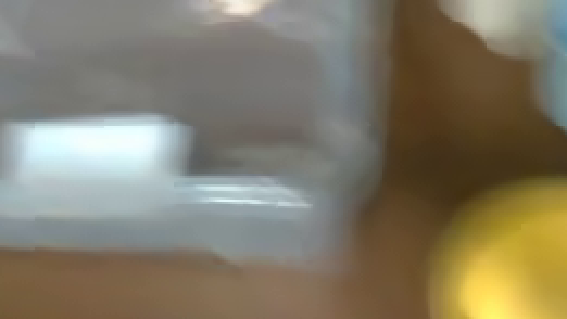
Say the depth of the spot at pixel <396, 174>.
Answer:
0.430 m.
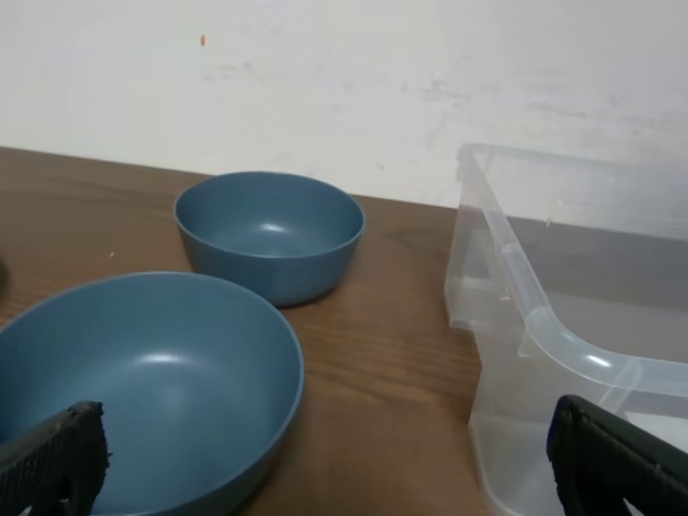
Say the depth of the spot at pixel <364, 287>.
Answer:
0.437 m.
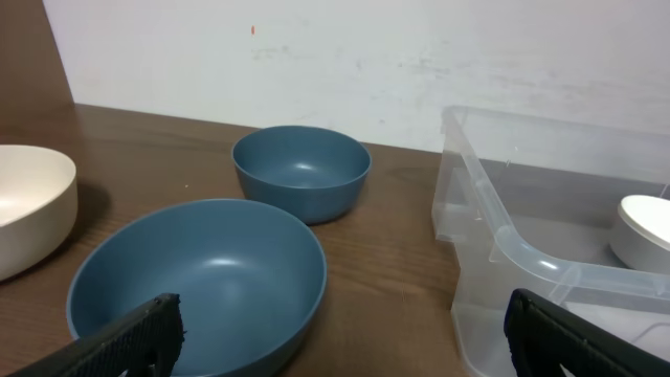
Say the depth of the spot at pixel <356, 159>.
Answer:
0.438 m.
